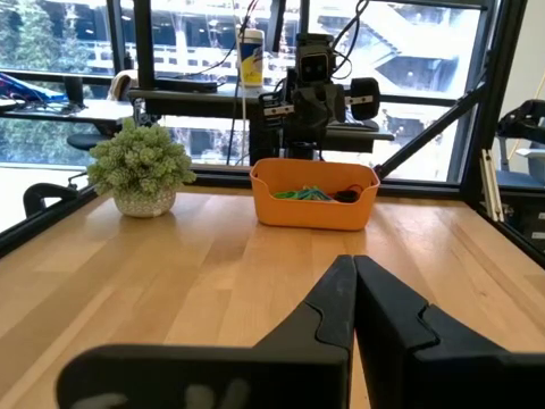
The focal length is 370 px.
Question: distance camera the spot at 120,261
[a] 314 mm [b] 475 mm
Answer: b

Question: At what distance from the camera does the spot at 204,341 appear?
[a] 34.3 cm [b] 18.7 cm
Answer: a

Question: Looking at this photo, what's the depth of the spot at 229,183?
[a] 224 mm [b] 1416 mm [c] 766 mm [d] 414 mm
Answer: c

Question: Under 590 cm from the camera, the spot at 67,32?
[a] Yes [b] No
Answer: a

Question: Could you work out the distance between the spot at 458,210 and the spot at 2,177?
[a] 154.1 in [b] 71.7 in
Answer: a

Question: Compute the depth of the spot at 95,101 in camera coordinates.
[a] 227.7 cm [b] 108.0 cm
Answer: a

